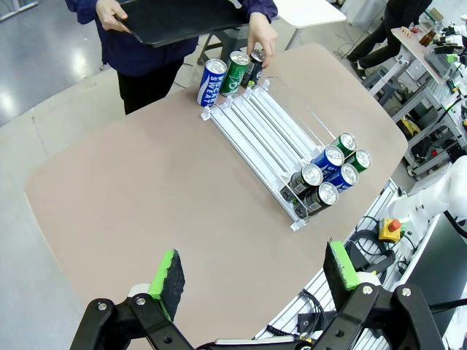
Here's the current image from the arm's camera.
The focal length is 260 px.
Jaw opening for the silver-topped can at <309, 178>?
[a] 4.8 cm
[b] 9.7 cm

[a]

The Pepsi can at <331, 158> is how far from the camera?
[a] 31.2 cm
[b] 55.7 cm

[b]

The silver-topped can at <309, 178> is how far from the camera?
[a] 54.1 cm
[b] 30.0 cm

[a]

